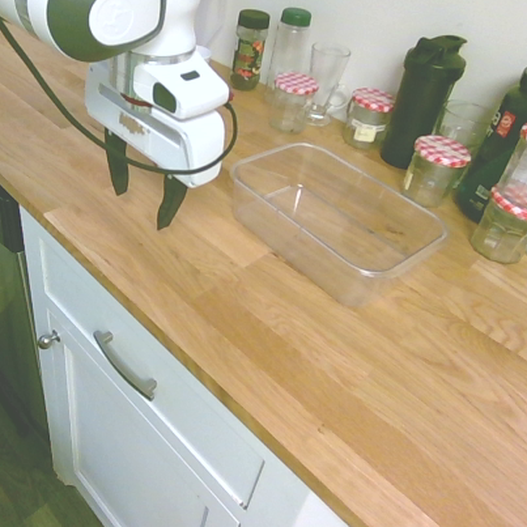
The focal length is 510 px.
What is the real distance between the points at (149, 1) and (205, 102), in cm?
11.0
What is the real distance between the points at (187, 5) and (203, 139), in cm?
12.2
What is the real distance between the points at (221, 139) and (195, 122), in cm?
3.9
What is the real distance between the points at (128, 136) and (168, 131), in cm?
6.9
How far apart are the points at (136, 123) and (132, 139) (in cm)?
2.3
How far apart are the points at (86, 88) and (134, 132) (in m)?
0.091
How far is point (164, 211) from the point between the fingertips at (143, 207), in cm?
5.9
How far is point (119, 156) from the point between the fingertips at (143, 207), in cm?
7.1
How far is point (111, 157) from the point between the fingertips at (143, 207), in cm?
7.3
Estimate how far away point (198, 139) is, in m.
0.499
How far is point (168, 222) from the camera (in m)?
0.622
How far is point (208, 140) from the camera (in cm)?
50.9
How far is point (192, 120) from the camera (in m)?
0.497
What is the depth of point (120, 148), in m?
0.627
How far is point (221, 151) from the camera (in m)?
0.530
